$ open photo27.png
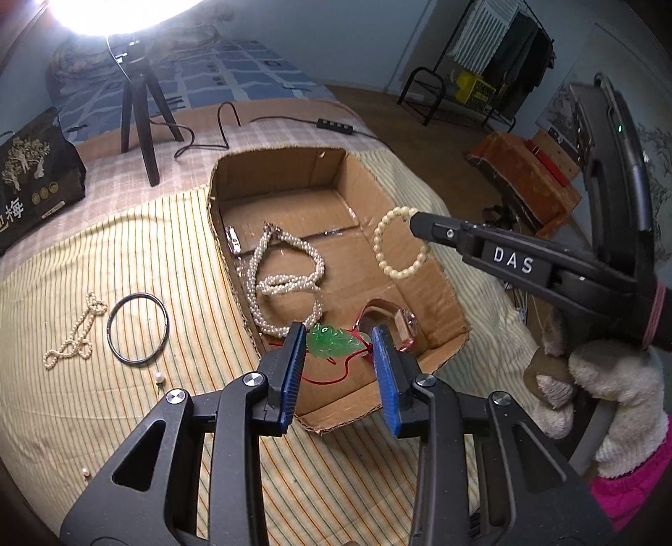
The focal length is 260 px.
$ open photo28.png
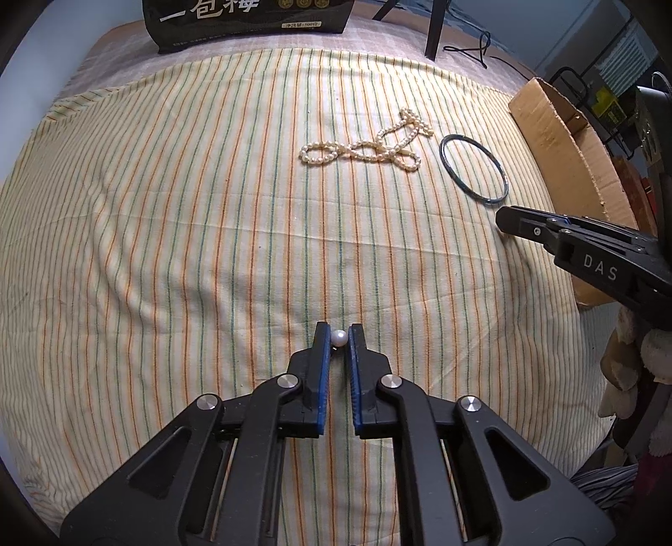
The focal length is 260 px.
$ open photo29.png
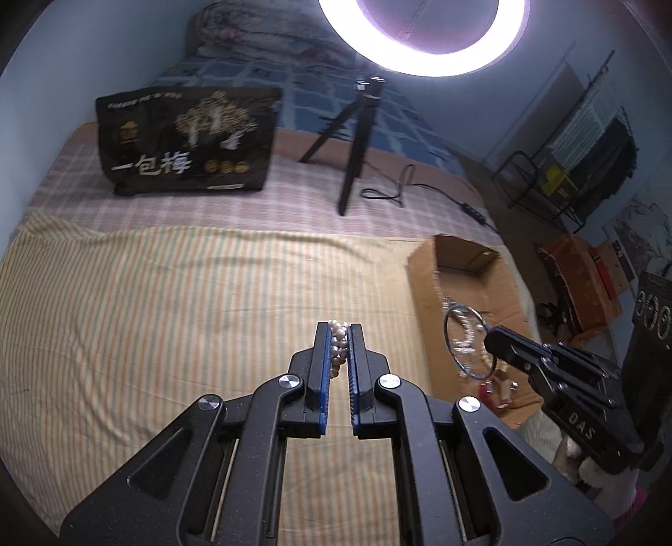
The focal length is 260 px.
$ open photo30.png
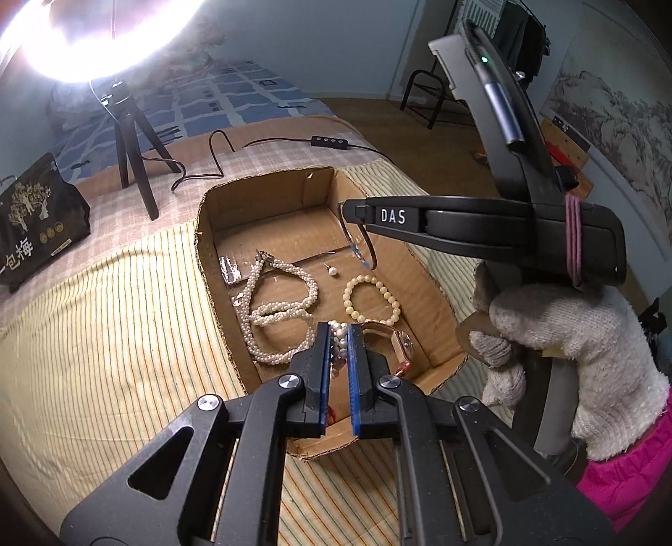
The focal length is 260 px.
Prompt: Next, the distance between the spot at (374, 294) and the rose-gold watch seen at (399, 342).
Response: About 2.7 inches.

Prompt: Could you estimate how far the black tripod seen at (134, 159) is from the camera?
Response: About 9.8 inches.

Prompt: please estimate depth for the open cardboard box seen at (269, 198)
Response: About 11.6 inches.

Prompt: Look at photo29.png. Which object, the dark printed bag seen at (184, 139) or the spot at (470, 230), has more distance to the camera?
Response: The spot at (470, 230).

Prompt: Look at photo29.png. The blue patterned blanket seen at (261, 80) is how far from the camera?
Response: About 24.5 inches.

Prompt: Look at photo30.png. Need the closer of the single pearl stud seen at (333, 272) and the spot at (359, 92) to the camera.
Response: The single pearl stud seen at (333, 272).

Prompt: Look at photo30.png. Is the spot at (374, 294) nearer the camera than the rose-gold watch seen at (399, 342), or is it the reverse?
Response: The rose-gold watch seen at (399, 342).

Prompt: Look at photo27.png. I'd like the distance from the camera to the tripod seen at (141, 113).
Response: About 8.5 inches.

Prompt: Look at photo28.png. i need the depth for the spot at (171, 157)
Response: About 5.3 inches.

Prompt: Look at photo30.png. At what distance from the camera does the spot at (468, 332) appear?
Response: About 4.3 inches.

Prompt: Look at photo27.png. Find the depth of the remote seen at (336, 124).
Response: About 17.7 inches.

